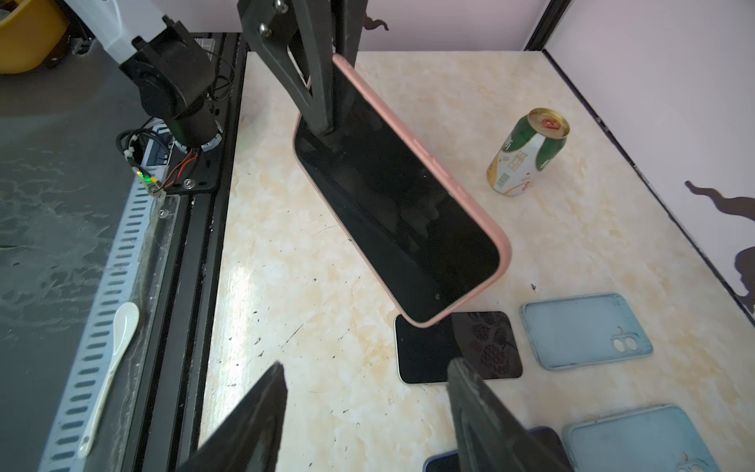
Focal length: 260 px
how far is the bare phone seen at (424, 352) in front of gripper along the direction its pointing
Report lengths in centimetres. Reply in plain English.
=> 14.9 cm.
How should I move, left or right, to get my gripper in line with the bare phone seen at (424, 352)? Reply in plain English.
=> I'd say right.
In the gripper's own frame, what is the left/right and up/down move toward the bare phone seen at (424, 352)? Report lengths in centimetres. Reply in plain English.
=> The gripper should go 6.3 cm right and 16.7 cm down.
